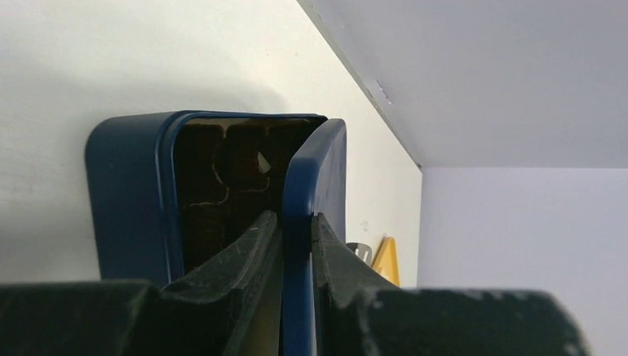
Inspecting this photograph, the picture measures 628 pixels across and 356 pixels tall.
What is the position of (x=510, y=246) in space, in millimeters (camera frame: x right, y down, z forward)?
(534, 185, 965)

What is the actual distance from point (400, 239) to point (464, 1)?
54.2cm

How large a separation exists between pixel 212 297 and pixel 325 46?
41.8 centimetres

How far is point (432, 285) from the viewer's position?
102.1cm

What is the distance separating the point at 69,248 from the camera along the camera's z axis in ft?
0.556

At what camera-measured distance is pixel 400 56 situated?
1.745 ft

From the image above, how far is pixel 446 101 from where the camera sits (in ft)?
2.154

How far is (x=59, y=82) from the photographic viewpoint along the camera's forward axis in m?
0.164

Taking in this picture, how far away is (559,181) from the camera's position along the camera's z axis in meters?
0.952

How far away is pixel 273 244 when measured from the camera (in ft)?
0.364

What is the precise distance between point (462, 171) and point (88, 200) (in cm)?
104.7

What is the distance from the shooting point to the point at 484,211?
1.010 m

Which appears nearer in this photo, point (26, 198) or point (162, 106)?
point (26, 198)

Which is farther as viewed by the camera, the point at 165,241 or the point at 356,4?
the point at 356,4

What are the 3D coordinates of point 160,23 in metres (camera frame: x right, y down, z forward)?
(-0.096, -0.096, 0.216)

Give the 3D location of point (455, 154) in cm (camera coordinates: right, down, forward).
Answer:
(38.1, -6.3, 95.5)

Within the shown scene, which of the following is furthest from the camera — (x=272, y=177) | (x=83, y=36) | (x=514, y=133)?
(x=514, y=133)

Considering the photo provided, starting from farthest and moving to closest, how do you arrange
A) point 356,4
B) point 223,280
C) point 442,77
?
point 442,77 → point 356,4 → point 223,280

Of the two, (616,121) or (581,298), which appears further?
(581,298)

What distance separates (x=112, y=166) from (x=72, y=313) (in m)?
0.151

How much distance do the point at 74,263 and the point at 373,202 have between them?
510mm

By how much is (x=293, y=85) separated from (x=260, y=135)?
14.5 centimetres

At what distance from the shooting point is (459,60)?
51.2cm
